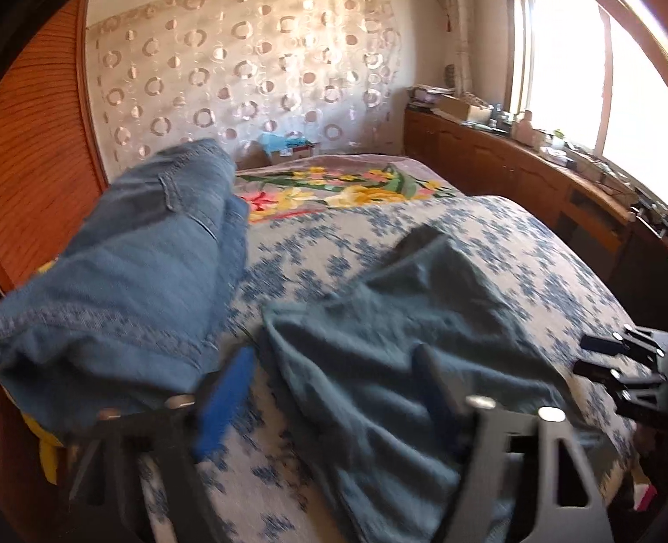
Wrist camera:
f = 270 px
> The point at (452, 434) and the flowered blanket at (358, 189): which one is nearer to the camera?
the point at (452, 434)
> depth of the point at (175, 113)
133.1 cm
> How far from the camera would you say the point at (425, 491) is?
11.0 cm
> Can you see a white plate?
no
